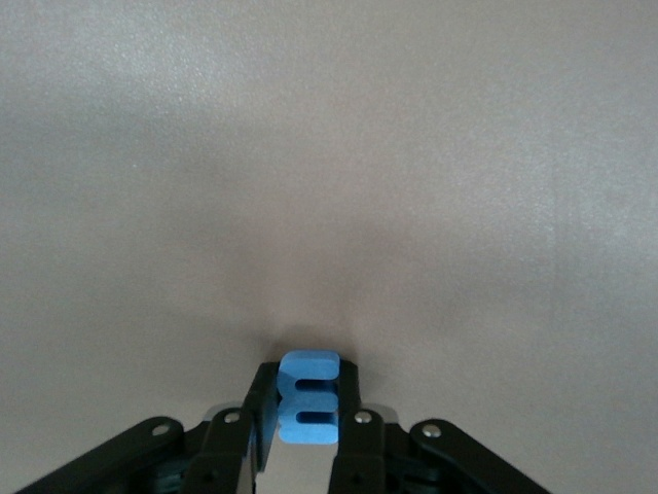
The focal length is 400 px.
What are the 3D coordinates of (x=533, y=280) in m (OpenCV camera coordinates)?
(0.074, 0.011, 0.146)

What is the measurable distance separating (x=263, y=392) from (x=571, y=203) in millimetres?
126

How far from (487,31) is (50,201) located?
0.166m

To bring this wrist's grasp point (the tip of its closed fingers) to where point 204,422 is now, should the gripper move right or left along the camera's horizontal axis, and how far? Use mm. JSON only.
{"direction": "left", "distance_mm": 31}

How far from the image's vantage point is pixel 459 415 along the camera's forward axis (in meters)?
0.158

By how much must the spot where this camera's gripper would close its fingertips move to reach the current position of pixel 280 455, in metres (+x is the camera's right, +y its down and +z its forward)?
(-0.011, 0.022, 0.000)

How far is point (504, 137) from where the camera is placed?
0.136 meters

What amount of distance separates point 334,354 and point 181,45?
122mm

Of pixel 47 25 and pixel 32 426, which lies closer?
pixel 47 25

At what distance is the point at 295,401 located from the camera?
143 millimetres

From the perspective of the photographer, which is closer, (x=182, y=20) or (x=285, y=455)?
(x=182, y=20)

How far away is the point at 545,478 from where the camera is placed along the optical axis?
6.38 inches

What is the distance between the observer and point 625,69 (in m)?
0.131

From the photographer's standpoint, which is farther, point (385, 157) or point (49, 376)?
point (49, 376)

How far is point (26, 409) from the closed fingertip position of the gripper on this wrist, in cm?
11.8

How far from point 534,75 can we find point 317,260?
0.097 m

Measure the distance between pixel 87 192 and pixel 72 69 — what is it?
42 mm

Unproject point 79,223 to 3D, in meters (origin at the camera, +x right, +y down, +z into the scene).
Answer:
(-0.095, -0.010, 0.148)

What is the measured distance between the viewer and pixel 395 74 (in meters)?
0.134

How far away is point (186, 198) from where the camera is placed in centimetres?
14.5

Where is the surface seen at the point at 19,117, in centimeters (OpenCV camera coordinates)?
(-11.2, -4.8, 14.1)

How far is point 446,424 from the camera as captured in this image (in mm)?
112

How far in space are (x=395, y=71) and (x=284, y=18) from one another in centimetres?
4.1

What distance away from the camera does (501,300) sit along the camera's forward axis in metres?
0.148

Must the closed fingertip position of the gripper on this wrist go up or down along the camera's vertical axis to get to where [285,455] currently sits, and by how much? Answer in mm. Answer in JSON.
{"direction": "down", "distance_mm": 22}
